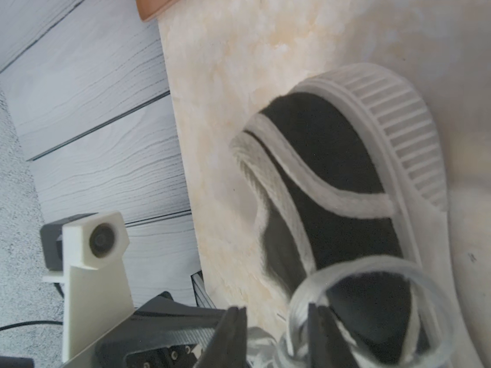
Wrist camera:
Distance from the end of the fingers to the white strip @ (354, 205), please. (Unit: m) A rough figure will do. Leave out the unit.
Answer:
0.04
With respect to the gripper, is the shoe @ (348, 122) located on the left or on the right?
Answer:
right
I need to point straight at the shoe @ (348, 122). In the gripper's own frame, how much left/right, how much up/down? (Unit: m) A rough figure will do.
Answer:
0.03 to the right, then 0.05 up
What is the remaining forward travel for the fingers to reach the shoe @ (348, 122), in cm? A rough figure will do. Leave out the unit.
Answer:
4
